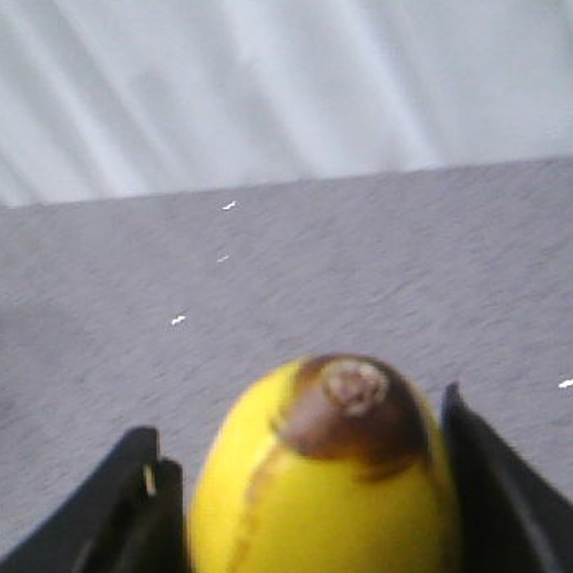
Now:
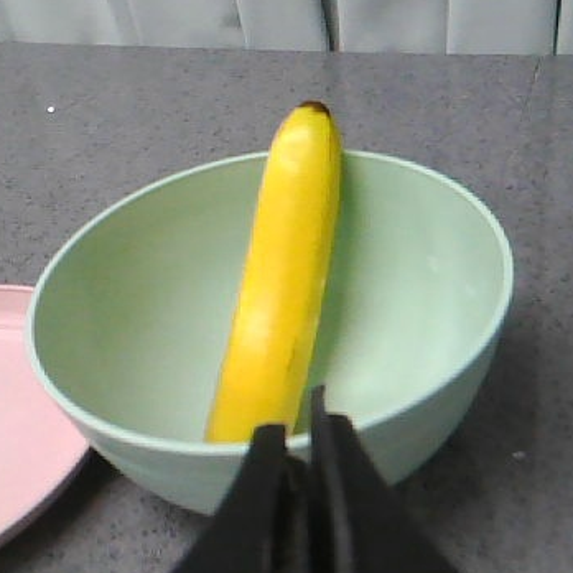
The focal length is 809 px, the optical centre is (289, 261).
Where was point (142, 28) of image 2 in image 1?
[468, 145]
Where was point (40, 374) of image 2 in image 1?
out of view
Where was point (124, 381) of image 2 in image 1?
out of view
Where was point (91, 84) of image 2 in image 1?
[421, 243]
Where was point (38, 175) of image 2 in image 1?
hidden
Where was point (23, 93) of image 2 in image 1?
[342, 267]
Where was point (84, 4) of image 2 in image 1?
[389, 128]
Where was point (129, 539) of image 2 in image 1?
out of view
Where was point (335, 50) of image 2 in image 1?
out of view
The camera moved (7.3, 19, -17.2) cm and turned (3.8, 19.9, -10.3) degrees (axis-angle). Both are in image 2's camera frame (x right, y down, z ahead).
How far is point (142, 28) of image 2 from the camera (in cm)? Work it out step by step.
In image 1: (468, 145)
Lens distortion: small
With the camera's turn undone = (468, 145) rotated by (-3.8, -19.9, 10.3) degrees = (197, 209)
Disparity in y = 209 − 28 = 181 px
Pixels from centre = 209 − 261 = -52 px
Depth = (focal length × move down − pixels from centre × move ahead) / disparity = (809 × 19 − (-52) × (-17.2)) / 181 = (15371 − 894.4) / 181 = 14476.6 / 181 = 80.0 cm
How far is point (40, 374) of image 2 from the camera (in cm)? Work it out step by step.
In image 1: out of view, so can't triangulate
Depth ≈ 29.9 cm
